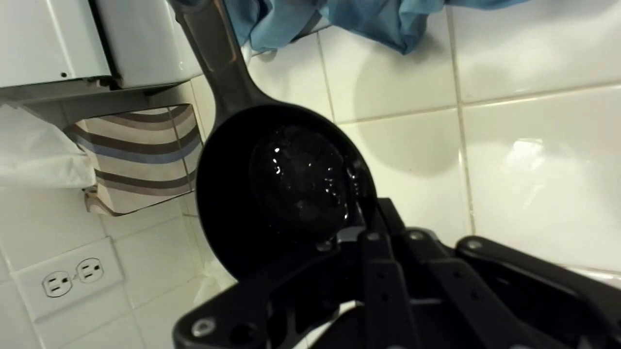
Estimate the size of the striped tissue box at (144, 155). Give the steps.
Actual size ≈ 12.8 cm
Opposite edges: (95, 169), (201, 140)
Size in the image = √((201 - 95)² + (169 - 140)²) = 110 px
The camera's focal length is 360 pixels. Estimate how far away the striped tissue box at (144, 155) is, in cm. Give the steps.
Distance = focal length · actual size / size in the image = 360 · 12.8 / 110 = 41.9 cm
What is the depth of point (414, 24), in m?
0.236
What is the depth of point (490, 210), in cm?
25.0
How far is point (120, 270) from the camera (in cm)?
51.9
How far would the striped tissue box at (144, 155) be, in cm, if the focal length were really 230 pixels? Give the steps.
Distance = focal length · actual size / size in the image = 230 · 12.8 / 110 = 26.8 cm
